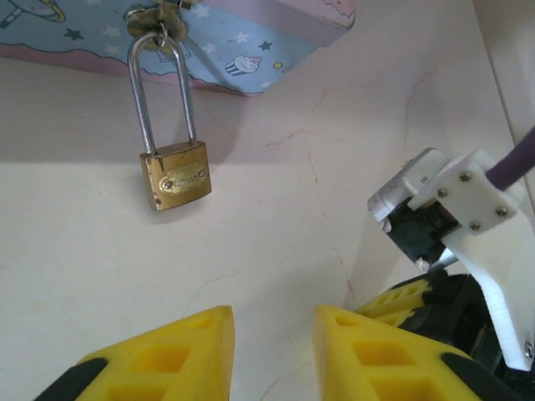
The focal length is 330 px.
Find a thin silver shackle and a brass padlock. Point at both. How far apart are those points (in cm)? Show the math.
Thin silver shackle: at (151, 37), depth ≈ 12.6 cm
Brass padlock: at (175, 169), depth ≈ 14.5 cm
Offset in the image plane ≈ 5.0 cm
Depth offset = 14.5 − 12.6 = 1.9 cm
Straight-line distance = √(offset in the image plane² + depth offset²) = √(5.0² + 1.9²) = 5.3 cm
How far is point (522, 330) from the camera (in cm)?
12.5
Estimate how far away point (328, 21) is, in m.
0.144
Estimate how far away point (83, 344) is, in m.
0.127
